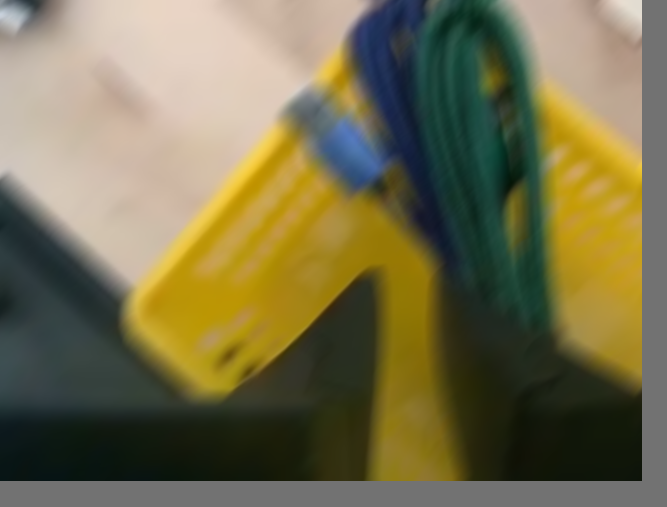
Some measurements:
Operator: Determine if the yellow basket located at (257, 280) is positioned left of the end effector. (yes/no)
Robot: yes
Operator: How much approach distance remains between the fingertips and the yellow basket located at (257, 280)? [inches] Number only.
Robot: 2.1
